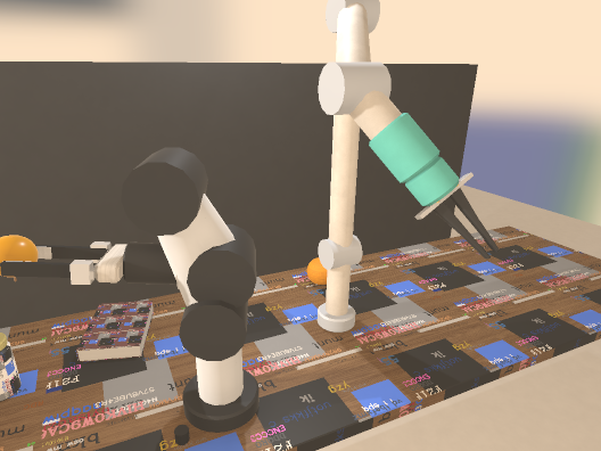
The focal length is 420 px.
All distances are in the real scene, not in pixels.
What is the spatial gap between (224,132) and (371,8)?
683 mm

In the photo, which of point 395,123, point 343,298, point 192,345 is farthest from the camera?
point 343,298

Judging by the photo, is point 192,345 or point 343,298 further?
point 343,298

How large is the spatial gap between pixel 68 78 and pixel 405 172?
97.3cm

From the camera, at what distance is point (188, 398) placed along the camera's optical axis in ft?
2.328

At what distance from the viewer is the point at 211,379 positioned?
678mm

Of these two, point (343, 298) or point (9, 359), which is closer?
point (9, 359)

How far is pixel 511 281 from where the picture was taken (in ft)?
4.016

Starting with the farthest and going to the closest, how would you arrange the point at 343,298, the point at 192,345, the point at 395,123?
the point at 343,298 > the point at 192,345 > the point at 395,123

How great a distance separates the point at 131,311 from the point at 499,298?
937 millimetres

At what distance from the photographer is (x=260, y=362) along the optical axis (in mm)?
857

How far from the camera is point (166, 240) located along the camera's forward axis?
59.2 centimetres

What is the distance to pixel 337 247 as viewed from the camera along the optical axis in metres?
0.902

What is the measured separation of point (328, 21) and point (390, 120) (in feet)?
1.105

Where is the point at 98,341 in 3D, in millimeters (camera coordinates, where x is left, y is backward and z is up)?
(427, -862, -244)

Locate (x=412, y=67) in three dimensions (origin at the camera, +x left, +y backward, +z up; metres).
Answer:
(-0.408, -1.574, 0.574)

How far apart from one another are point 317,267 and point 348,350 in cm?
29.2

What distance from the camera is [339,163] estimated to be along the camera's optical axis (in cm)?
85.1

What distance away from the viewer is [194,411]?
2.240ft

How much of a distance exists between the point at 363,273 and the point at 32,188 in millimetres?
967

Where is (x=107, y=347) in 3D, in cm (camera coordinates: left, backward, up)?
(39.7, -84.1, -25.3)

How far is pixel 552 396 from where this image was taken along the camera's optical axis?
208.7cm
